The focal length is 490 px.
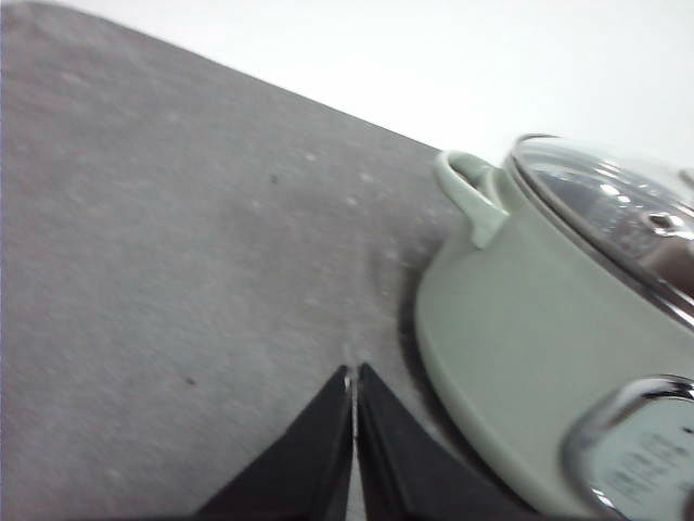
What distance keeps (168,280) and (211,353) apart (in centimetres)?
6.1

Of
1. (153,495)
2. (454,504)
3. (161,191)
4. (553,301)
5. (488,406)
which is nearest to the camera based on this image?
(454,504)

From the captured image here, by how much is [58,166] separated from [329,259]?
0.664 feet

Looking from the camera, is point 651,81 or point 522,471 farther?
point 651,81

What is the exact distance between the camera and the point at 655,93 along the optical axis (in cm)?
71.0

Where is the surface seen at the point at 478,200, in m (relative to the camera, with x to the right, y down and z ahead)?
(0.062, -0.031, 0.259)

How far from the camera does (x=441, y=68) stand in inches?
27.03

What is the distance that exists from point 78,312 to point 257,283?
0.351 ft

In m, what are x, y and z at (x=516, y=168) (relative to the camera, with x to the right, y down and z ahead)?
(0.085, -0.049, 0.268)

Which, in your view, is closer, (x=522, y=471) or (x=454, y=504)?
(x=454, y=504)

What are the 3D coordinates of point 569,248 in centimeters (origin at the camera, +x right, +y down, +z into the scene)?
(9.2, -0.5, 21.7)

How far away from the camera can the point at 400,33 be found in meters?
0.660

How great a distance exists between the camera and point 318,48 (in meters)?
0.668

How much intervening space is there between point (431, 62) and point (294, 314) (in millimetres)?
495

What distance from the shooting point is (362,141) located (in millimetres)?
644

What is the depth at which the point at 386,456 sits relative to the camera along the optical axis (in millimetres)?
75

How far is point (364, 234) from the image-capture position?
0.443 meters

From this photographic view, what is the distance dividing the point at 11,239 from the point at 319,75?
19.64 inches

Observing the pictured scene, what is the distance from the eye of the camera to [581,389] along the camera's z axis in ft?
0.703

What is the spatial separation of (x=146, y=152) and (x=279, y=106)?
0.247m

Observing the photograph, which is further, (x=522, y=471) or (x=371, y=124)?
(x=371, y=124)

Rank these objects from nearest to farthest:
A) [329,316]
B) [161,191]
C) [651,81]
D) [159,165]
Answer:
[329,316] → [161,191] → [159,165] → [651,81]

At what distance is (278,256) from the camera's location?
0.364m
